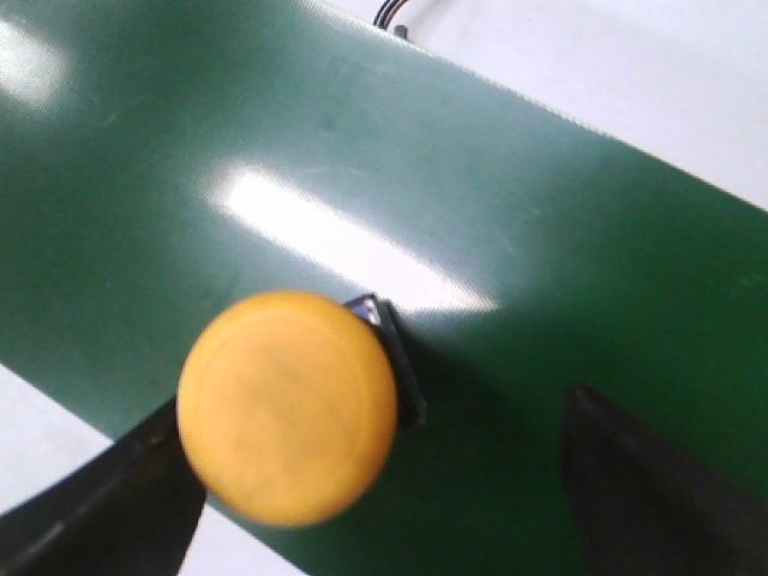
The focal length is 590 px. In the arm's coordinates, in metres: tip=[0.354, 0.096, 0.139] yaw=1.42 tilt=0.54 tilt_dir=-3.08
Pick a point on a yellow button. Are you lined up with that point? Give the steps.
Yellow button: pixel (288, 405)
Going straight down, the gripper lands at: (395, 436)
Offset right in the image ≈ -0.011 m
Offset up in the image ≈ 0.008 m
Image right, in the arm's axes = (cos(yaw), sin(yaw)) = (cos(1.42), sin(1.42)) = (0.150, 0.989)
Image up, in the arm's axes = (-sin(yaw), cos(yaw)) = (-0.989, 0.150)
Move = offset right * image right + offset up * image up = -0.011 * (0.150, 0.989) + 0.008 * (-0.989, 0.150) = (-0.010, -0.010) m
Target = tip + move = (0.354, 0.096) + (-0.010, -0.010) = (0.344, 0.086) m
Distance to move = sqrt((-0.010)^2 + (-0.010)^2) = 0.014 m
Lined up (within 0.02 m)? 0.014 < 0.02, so yes
